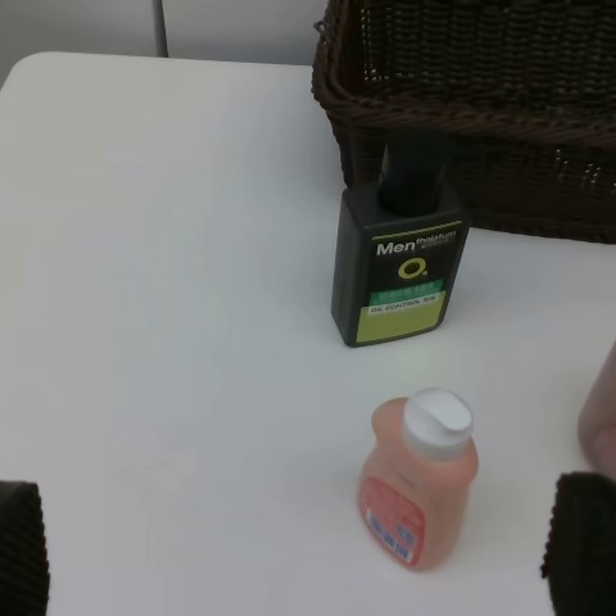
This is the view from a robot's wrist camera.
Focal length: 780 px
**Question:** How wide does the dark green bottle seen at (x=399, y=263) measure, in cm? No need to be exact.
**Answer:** ~8 cm

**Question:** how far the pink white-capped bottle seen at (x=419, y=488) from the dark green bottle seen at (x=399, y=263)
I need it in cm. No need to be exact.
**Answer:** ~15 cm

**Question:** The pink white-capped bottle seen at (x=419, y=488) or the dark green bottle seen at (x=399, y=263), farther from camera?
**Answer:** the dark green bottle

